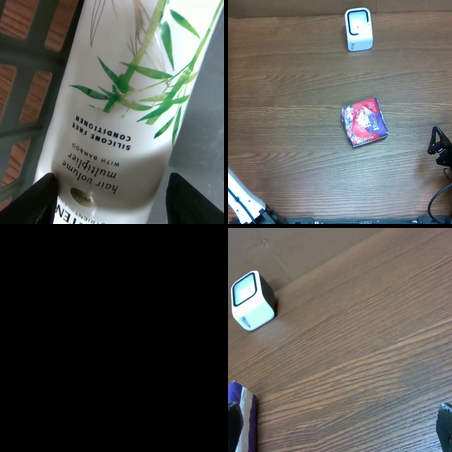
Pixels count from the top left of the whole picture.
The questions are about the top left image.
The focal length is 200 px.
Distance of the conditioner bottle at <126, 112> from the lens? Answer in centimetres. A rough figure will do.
7 centimetres

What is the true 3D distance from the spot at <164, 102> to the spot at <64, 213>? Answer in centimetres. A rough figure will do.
7 centimetres

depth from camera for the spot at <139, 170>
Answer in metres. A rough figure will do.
0.08 metres

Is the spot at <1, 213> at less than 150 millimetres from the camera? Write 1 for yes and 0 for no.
1

